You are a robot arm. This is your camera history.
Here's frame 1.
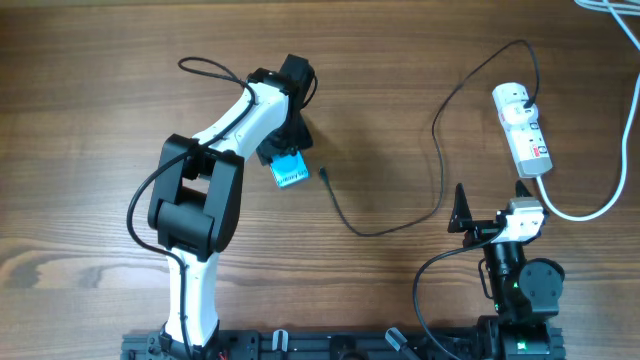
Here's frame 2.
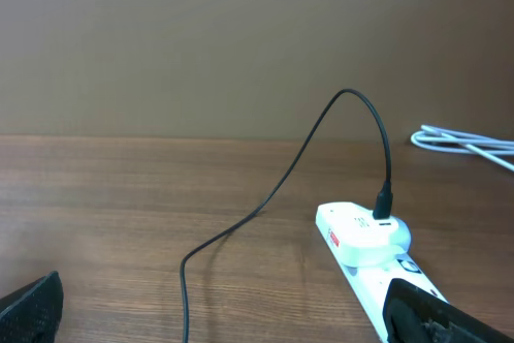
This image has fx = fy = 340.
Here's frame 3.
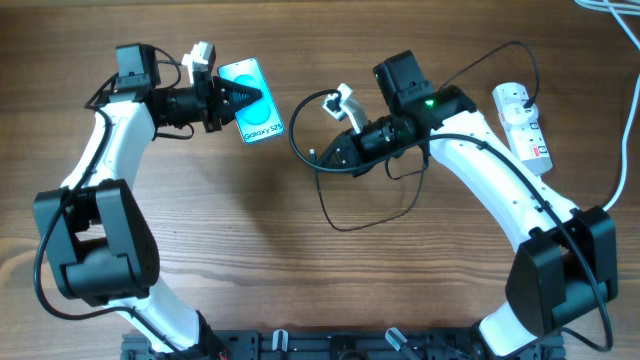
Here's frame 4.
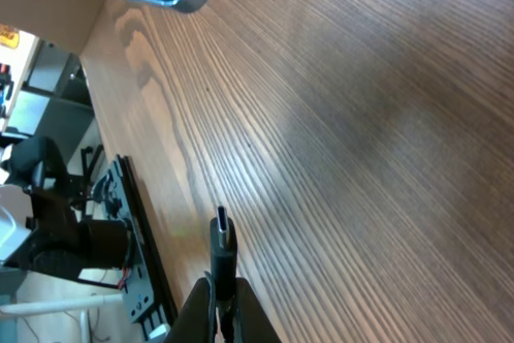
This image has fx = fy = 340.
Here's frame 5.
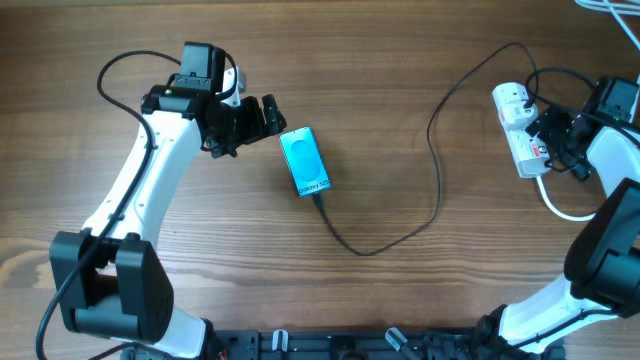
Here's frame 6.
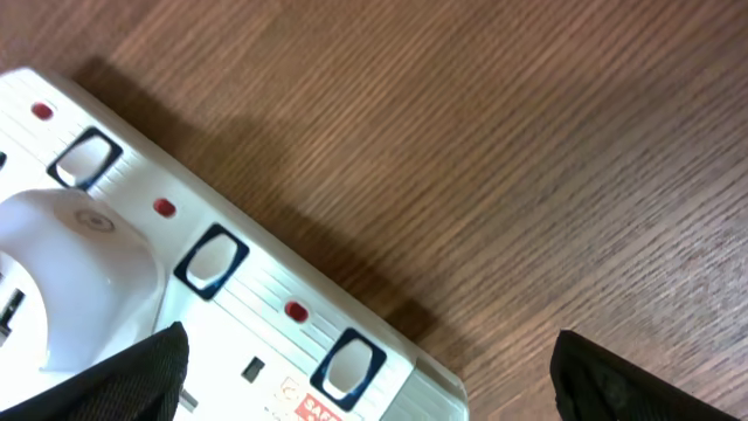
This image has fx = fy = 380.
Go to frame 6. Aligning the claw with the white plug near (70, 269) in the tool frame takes 2.8 in left and 0.8 in up.
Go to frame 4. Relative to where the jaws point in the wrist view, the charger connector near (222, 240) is 0.7 in up.
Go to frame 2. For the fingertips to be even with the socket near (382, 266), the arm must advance 6.4 in.
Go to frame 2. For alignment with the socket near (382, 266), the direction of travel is right.
